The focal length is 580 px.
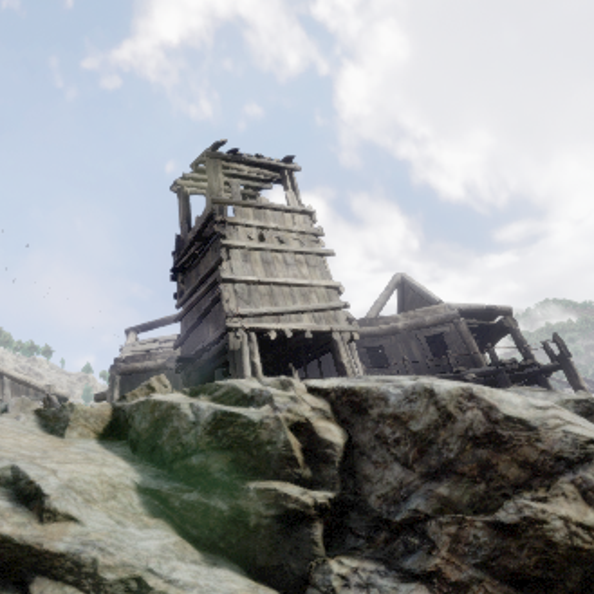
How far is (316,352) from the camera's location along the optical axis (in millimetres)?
17332

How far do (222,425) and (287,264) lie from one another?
10816 millimetres

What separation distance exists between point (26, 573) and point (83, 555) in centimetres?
44

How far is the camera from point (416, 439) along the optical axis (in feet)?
18.0

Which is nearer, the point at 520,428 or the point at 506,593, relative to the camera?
the point at 506,593

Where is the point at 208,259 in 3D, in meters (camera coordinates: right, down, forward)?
(-2.55, -1.03, 15.93)

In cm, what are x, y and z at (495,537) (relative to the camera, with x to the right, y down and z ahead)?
(136, 172, 464)

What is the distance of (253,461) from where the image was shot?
5494 millimetres

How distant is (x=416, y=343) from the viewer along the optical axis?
24.7 metres

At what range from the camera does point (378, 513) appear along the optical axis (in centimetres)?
526

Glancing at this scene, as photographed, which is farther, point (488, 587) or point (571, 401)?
point (571, 401)

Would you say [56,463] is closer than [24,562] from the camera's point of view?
No

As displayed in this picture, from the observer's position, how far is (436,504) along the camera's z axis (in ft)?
16.7

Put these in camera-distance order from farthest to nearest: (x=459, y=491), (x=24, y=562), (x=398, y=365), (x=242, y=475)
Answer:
(x=398, y=365), (x=242, y=475), (x=459, y=491), (x=24, y=562)

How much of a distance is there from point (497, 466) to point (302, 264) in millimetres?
11632

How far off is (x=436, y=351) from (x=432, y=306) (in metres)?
3.17

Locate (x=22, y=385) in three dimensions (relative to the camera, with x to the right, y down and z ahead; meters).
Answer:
(-14.98, 4.94, 29.77)

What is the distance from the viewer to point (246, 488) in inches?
207

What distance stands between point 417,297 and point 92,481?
24.4 meters

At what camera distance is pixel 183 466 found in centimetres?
568

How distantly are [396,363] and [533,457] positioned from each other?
1723 cm

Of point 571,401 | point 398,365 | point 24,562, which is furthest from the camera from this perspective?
point 398,365

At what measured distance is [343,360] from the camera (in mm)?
15634
